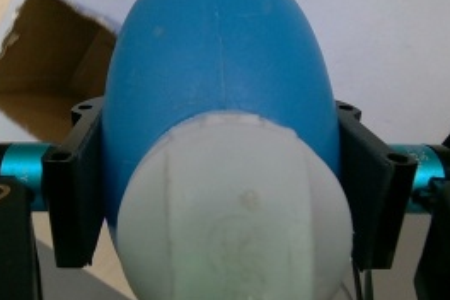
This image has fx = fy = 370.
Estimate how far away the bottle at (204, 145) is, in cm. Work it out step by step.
Physical size: about 5.8 cm
Edge pixels: (102, 154), (337, 134)
Apparent size = sqrt((337 - 102)^2 + (154 - 134)^2) = 236 px
Depth = focal length * physical size / apparent size = 370 * 5.8 / 236 = 9.1 cm
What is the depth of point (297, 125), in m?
0.082
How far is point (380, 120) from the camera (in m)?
0.405
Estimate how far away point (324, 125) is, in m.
0.089
